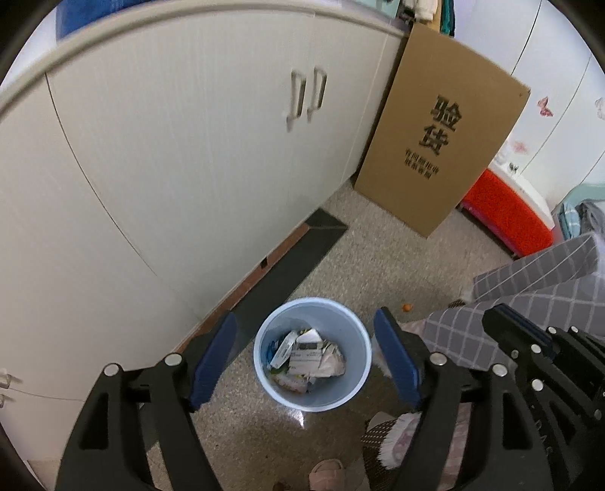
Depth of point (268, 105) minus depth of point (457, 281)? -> -0.570 m.
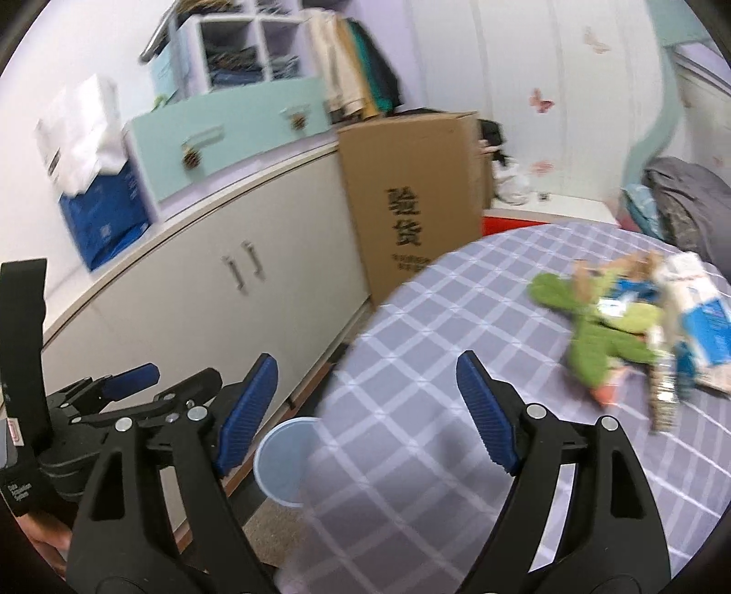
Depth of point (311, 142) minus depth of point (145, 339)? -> 0.478 m.
